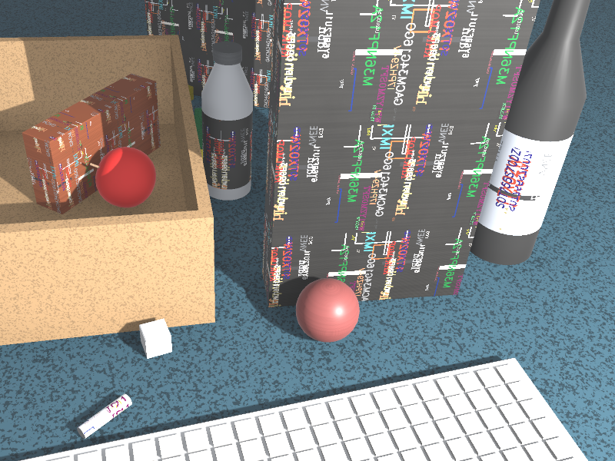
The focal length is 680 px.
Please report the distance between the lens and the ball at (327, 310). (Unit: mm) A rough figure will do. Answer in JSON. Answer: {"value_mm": 578}
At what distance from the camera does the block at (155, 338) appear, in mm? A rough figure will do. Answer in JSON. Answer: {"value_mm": 574}
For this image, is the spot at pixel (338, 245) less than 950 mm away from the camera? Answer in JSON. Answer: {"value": true}
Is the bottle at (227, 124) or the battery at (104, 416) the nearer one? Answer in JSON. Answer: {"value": "battery"}
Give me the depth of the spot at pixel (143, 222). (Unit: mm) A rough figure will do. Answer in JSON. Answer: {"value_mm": 539}
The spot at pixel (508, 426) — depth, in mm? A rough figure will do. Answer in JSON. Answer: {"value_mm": 538}
